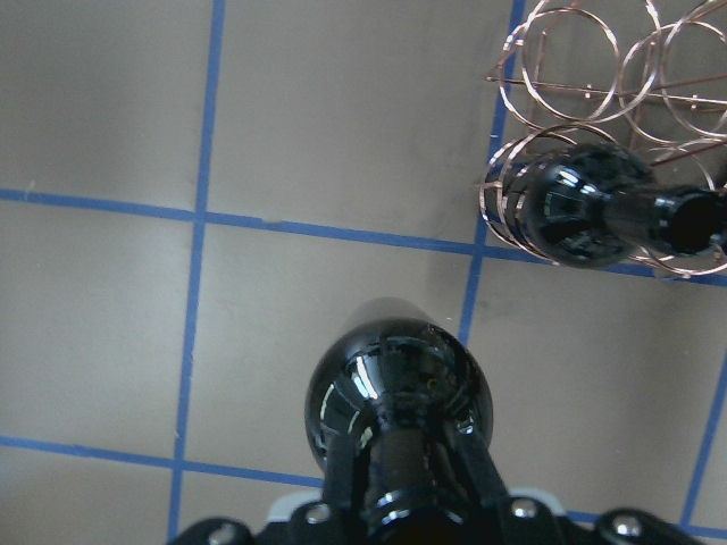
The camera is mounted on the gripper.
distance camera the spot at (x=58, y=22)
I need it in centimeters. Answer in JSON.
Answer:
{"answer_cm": 43.6}
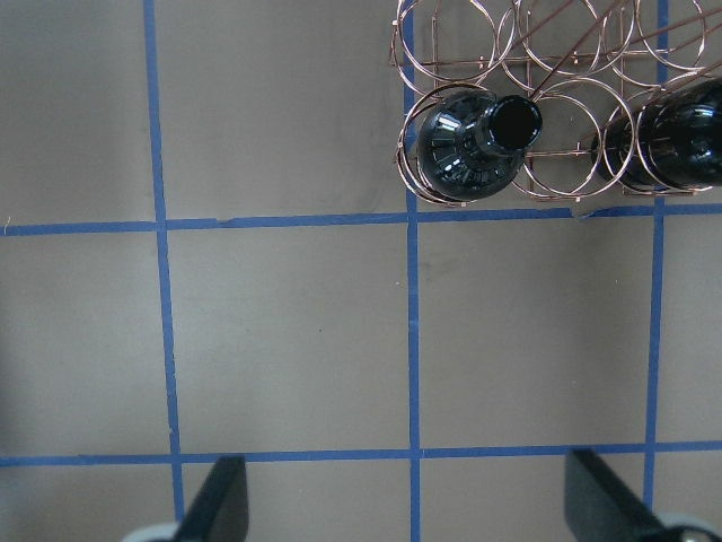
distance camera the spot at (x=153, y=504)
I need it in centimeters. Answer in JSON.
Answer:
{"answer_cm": 54.3}
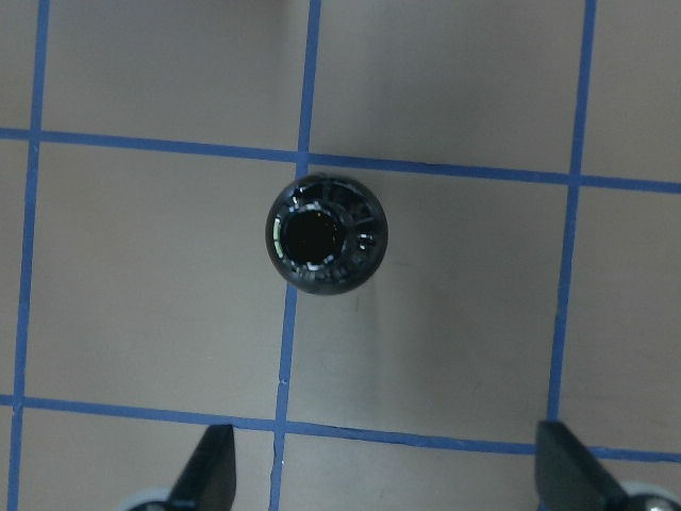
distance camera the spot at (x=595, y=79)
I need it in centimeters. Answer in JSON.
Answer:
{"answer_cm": 40.9}
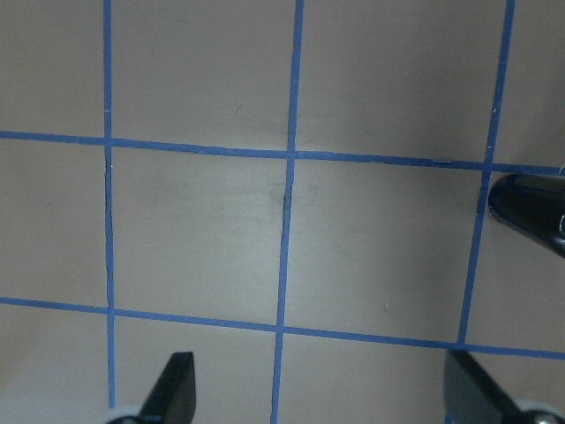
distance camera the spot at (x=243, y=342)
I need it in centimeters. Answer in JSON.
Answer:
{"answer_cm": 56.9}
